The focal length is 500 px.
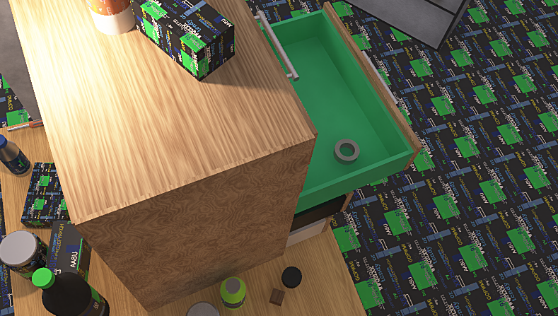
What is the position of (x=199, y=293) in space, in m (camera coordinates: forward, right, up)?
(1.098, -0.175, -0.297)

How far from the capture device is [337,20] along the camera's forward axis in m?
1.07

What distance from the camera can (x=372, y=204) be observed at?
1881 millimetres

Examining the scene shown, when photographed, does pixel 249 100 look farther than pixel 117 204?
Yes

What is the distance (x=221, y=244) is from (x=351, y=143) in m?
0.34

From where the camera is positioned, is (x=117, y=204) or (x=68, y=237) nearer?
(x=117, y=204)

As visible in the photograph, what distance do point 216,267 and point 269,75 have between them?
459 mm

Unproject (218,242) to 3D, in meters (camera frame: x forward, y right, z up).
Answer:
(0.870, -0.106, -0.147)

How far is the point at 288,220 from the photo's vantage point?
0.94 metres

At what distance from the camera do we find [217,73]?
27.85 inches

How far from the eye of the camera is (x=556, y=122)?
211.9 cm

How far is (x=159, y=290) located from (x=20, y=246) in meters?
0.29

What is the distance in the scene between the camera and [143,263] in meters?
0.80

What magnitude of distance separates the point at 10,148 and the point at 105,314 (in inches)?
16.65

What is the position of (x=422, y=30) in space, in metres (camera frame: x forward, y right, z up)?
(2.292, 0.664, 0.589)

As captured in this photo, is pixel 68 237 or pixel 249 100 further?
pixel 68 237

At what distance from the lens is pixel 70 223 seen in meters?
1.07

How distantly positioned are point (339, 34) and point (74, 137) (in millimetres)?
631

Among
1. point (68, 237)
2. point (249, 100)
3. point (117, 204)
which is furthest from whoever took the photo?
point (68, 237)

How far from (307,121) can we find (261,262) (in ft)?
1.72

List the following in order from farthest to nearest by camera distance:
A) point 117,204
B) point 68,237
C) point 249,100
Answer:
point 68,237, point 249,100, point 117,204

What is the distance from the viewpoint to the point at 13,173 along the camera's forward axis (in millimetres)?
1180

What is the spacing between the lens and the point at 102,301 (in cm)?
101.2
